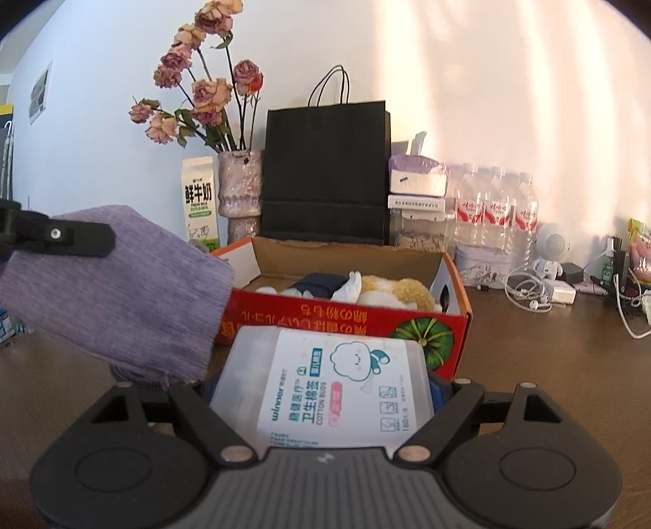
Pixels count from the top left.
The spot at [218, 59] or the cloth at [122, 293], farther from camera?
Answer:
The spot at [218, 59] is more distant.
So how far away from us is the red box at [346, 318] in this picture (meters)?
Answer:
It's about 0.262 m away.
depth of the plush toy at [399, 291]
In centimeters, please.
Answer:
32.9 cm from the camera.
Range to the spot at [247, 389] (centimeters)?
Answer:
Roughly 9.4 cm.
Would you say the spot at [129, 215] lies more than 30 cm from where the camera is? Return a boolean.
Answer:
False
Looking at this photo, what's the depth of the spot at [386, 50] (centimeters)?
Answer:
That's 50.9 cm.
